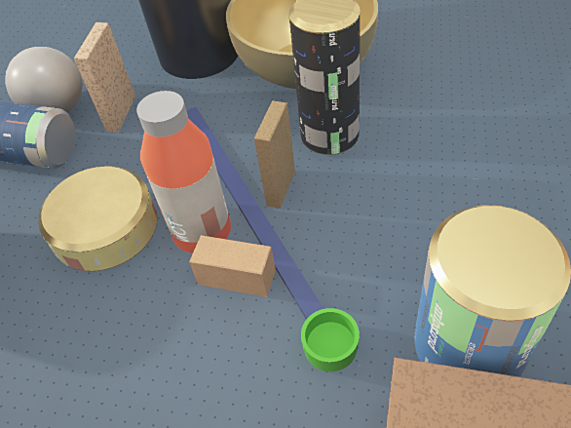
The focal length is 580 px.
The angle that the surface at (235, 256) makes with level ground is 0°.
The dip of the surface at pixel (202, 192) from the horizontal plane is 90°.
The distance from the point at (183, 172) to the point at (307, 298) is 13 centimeters.
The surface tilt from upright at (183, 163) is 23°.
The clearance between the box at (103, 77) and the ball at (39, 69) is 3 centimeters.
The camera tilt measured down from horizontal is 51°.
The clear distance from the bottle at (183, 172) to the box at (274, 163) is 3 centimeters.
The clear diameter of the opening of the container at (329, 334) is 3 centimeters.
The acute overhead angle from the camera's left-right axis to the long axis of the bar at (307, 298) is 63°.
